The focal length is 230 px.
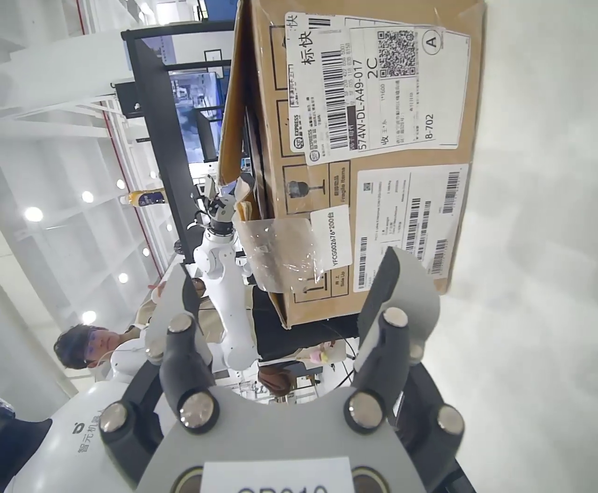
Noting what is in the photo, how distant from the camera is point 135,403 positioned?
69 millimetres

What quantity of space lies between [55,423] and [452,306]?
2.129 feet

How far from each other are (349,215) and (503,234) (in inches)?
4.25

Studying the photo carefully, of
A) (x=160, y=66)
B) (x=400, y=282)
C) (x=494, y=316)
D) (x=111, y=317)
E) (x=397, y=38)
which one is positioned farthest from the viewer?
(x=111, y=317)

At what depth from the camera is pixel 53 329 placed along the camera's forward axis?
3283 millimetres

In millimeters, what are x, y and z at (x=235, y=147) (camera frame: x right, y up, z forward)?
(-42, 70, 158)

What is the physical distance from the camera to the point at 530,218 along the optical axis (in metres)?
0.130

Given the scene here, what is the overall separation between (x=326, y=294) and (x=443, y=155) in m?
0.143

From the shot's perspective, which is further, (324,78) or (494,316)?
(494,316)

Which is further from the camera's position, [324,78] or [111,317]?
[111,317]

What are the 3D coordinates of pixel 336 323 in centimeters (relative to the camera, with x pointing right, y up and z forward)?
(16.6, -31.0, 91.2)

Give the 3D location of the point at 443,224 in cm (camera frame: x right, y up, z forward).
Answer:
(12.6, 1.9, 18.8)

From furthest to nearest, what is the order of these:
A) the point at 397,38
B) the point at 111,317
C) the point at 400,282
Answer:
the point at 111,317, the point at 397,38, the point at 400,282

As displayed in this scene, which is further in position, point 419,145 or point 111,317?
point 111,317

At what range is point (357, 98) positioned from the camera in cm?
14.0

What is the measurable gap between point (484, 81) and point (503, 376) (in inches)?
8.70

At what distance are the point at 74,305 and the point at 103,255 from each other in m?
1.052

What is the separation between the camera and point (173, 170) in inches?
32.87

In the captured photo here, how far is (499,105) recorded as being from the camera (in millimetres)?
138

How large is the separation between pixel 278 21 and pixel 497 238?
0.201 metres

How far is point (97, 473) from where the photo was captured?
1.003 ft

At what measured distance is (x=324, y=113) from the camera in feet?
0.463

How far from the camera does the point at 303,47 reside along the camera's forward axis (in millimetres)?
125
